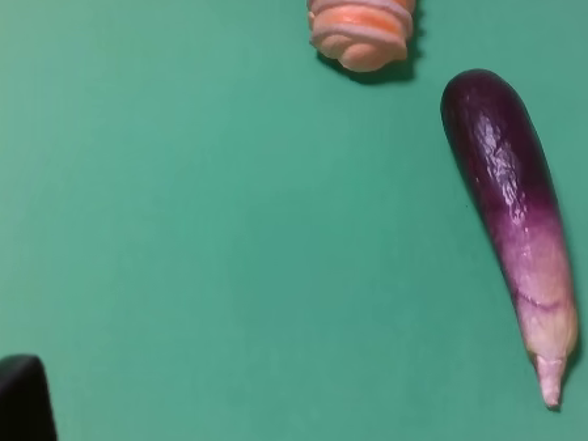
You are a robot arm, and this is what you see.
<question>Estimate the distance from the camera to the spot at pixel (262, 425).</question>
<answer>0.304m or so.</answer>
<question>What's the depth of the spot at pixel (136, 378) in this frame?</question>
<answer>Close to 0.317m.</answer>
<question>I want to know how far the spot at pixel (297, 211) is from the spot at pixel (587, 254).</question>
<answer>Around 0.128m.</answer>
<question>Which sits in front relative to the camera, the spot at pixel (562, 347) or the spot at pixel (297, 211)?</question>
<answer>The spot at pixel (562, 347) is closer.</answer>
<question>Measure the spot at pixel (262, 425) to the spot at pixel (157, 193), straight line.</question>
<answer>Somewhere around 0.120m.</answer>
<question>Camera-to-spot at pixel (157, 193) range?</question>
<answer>It's roughly 0.367m from the lens.</answer>
